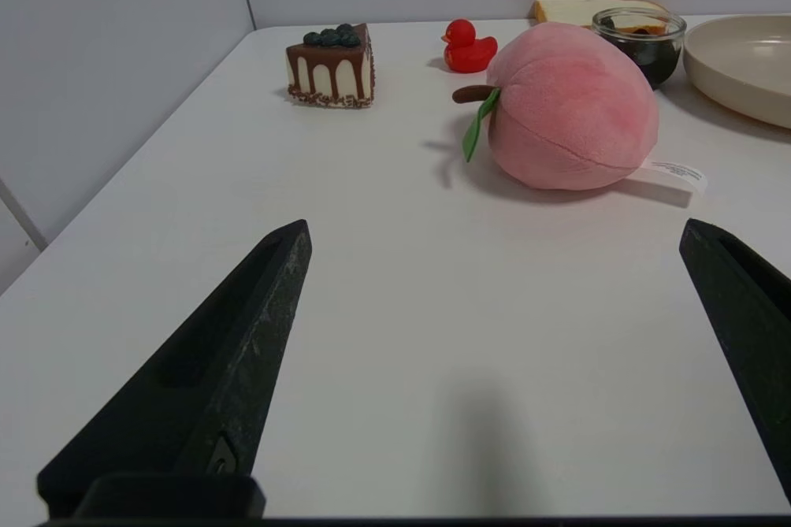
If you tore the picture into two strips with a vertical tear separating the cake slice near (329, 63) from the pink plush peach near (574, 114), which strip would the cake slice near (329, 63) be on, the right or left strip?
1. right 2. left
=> 2
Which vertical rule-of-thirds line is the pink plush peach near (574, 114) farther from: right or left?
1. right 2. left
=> 2
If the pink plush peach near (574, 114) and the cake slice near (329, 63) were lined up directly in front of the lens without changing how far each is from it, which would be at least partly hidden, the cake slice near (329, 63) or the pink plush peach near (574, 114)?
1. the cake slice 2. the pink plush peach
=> 1
